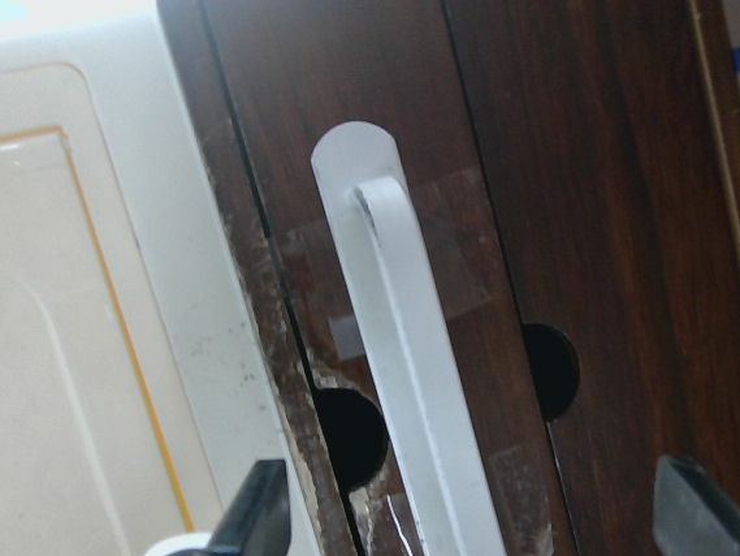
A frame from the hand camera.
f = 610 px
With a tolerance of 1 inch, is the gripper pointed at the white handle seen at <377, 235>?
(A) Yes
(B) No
B
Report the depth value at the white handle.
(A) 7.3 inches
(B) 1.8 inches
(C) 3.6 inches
A
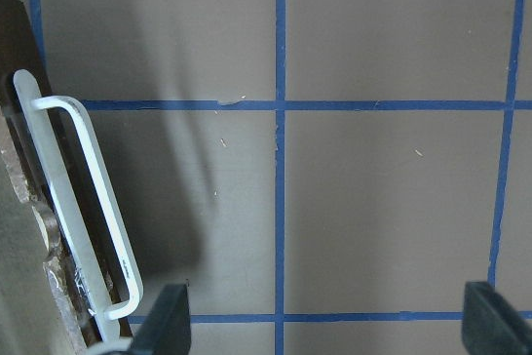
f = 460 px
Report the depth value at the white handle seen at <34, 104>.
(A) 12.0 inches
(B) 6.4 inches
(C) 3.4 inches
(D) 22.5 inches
A
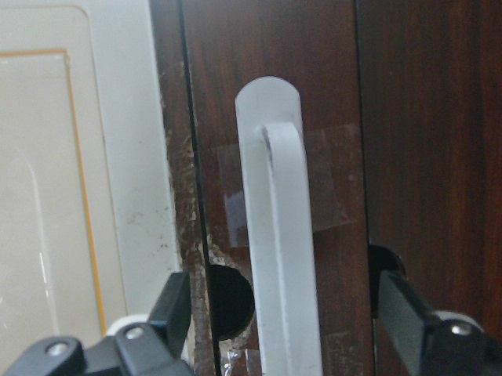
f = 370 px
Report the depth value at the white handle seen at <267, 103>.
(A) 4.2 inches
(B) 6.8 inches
B
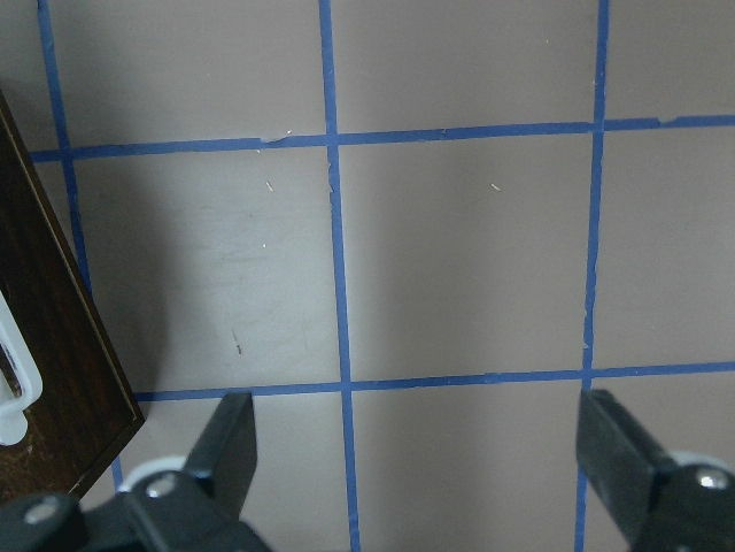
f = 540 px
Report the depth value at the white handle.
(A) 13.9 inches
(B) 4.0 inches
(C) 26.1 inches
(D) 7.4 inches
A
